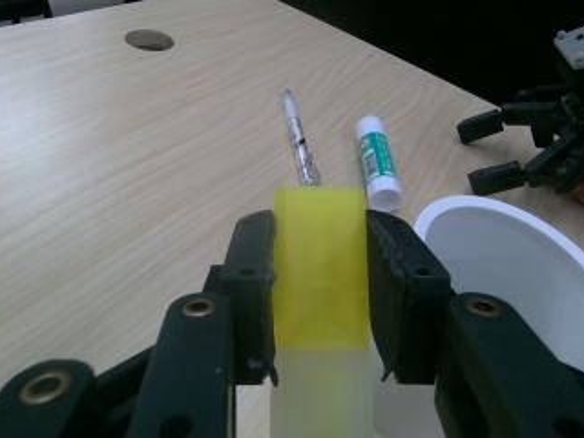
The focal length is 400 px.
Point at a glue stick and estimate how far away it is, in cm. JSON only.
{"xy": [382, 183], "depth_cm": 29.6}
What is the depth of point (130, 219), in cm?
25.3
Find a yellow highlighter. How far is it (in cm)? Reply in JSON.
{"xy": [322, 260], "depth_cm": 9.7}
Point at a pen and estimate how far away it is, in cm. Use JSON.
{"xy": [309, 172], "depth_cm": 30.8}
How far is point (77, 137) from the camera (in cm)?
29.4
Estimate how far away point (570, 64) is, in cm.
29.8
